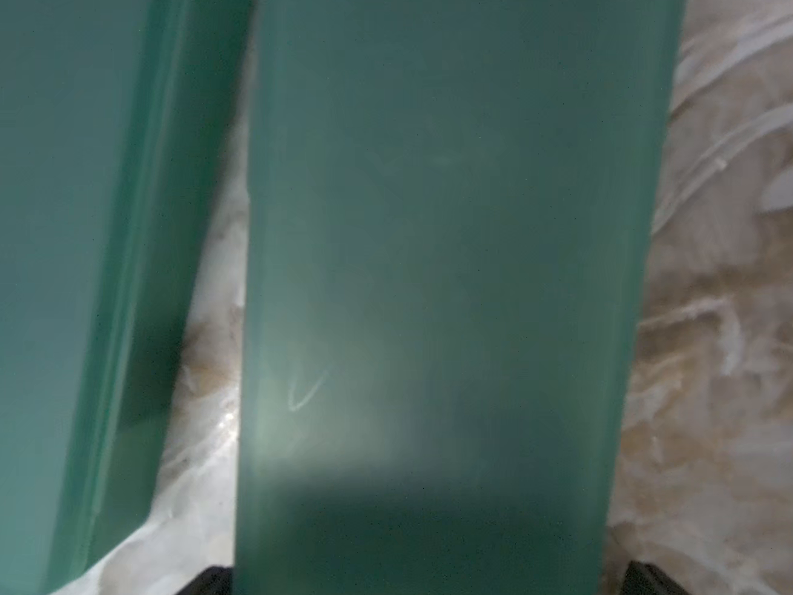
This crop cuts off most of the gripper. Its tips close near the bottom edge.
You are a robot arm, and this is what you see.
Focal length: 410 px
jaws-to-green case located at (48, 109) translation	left: 6.8 centimetres / up: 9.2 centimetres / forward: 1.9 centimetres
